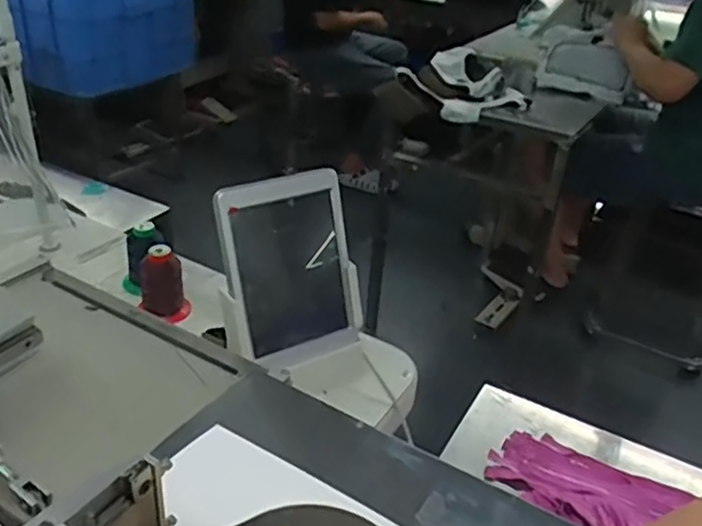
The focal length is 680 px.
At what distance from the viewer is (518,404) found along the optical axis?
1.038 meters

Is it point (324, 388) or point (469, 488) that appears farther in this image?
point (324, 388)

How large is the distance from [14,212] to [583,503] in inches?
35.12

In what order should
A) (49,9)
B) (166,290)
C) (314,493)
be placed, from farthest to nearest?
(49,9), (166,290), (314,493)

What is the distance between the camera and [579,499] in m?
0.845

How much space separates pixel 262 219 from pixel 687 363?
5.591 ft

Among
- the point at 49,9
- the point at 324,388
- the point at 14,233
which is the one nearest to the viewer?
the point at 324,388

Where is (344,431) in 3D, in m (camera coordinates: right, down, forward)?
(-0.006, 0.144, 0.583)

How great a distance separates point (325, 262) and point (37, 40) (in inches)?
91.46

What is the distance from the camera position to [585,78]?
7.727ft

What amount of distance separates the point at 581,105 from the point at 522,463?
4.764 feet

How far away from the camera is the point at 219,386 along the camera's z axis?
0.630 meters

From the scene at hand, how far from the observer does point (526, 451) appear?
0.927 m

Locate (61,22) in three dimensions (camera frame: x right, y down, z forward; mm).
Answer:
(-1093, -910, 2586)

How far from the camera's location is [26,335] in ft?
1.921

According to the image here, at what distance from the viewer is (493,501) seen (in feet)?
1.731

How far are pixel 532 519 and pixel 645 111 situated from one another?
2.268m

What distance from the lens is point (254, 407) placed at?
598mm

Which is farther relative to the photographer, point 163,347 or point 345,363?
point 345,363

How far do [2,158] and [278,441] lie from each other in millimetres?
657

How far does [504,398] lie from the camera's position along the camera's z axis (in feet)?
3.405

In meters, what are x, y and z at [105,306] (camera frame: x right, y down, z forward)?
(-0.263, 0.046, 0.733)

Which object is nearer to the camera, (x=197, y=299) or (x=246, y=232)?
(x=246, y=232)
